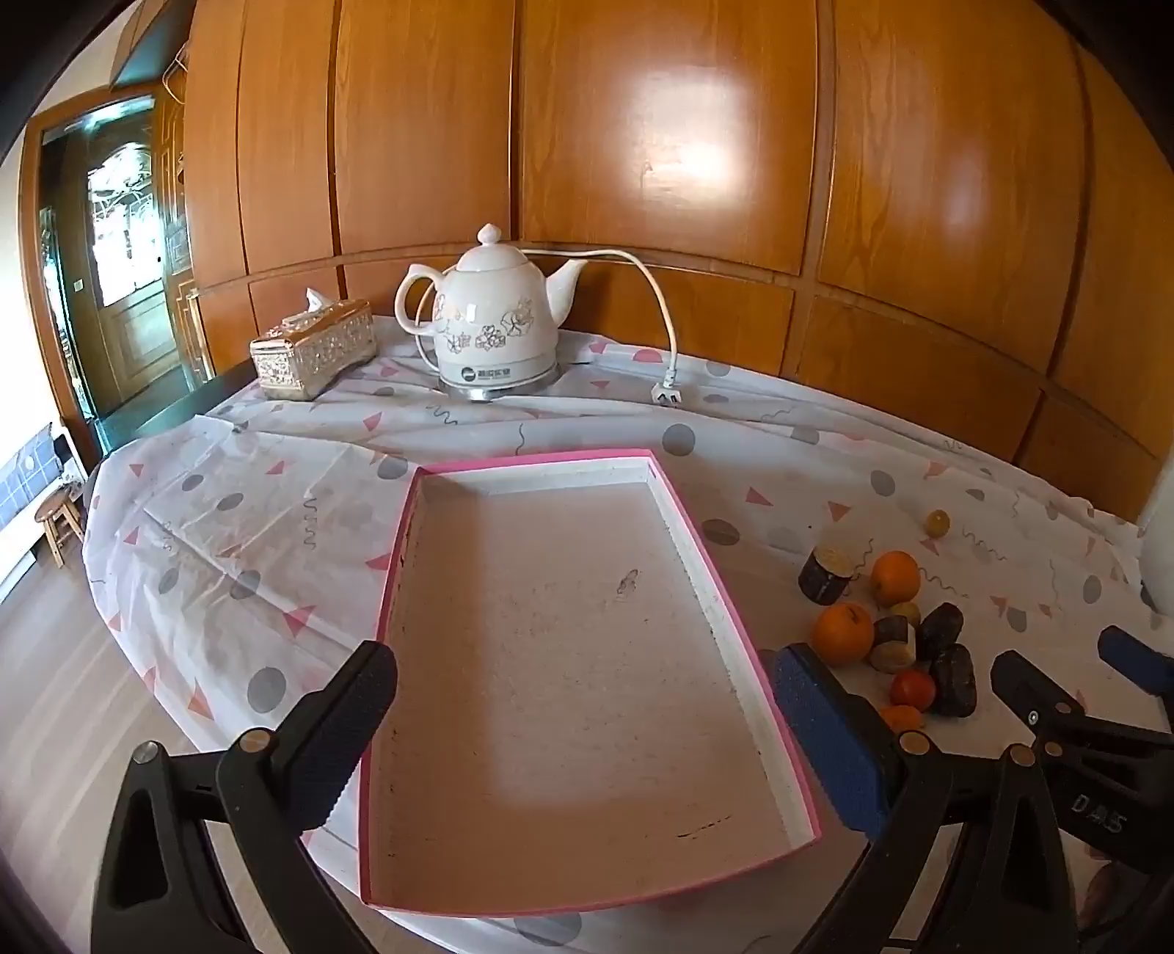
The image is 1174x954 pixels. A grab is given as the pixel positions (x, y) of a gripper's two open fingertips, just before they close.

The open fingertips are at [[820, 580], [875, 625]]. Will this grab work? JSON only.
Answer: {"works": false, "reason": "finger_hits_object"}

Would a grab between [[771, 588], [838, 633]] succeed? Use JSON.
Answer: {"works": false, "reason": "misses"}

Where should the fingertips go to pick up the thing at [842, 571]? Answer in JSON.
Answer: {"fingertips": [[791, 560], [854, 600]]}

